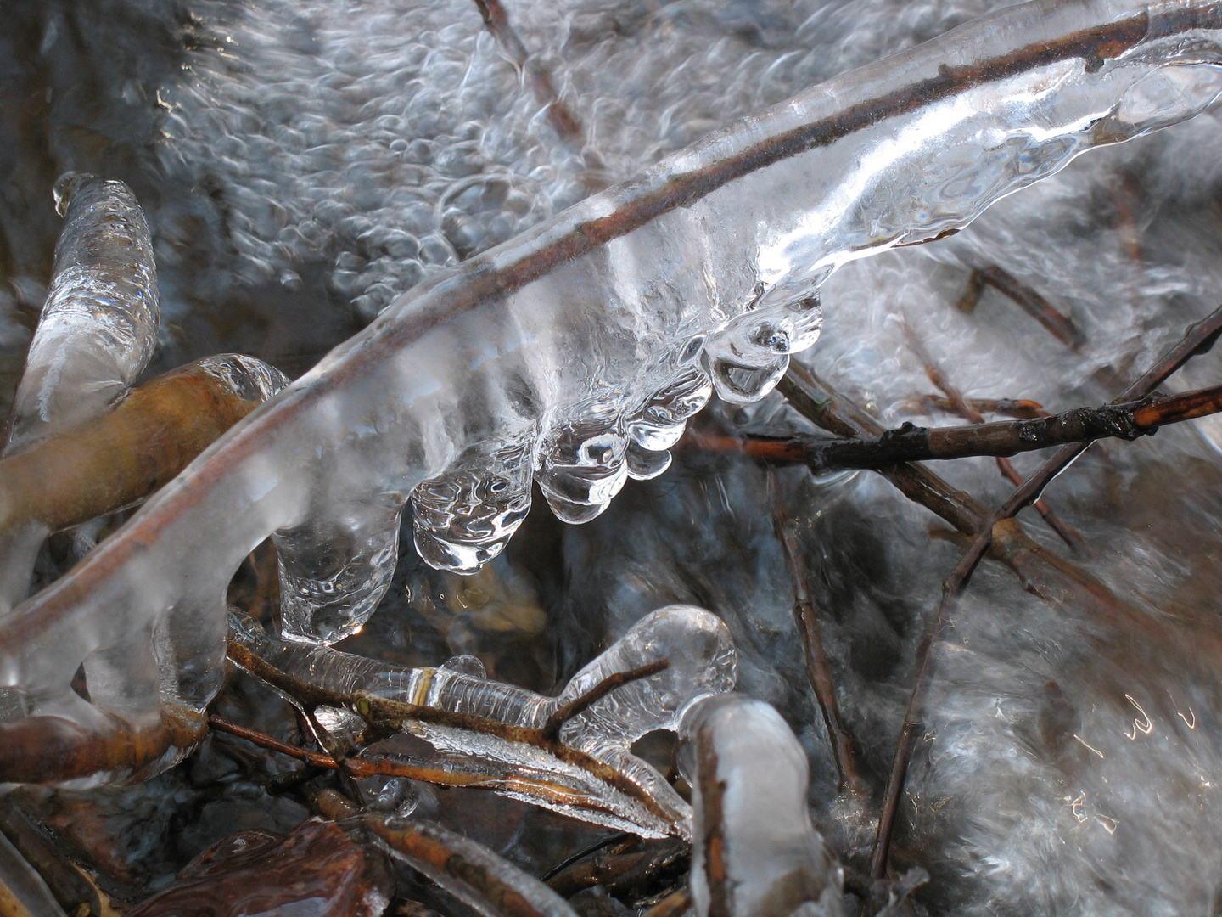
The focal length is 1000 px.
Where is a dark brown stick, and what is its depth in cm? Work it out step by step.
Location: (418, 711)
Edges: (231, 657), (667, 814)
Span in pixels = √((667 - 231)² + (814 - 657)²) = 463 px
True span ≈ 15.0 cm
Distance from the camera = focal length × true span / span in pixels = 1000 × 15.0 / 463 = 32.4 cm
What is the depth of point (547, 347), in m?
0.303
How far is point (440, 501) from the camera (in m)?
0.337
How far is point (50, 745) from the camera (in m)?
0.251
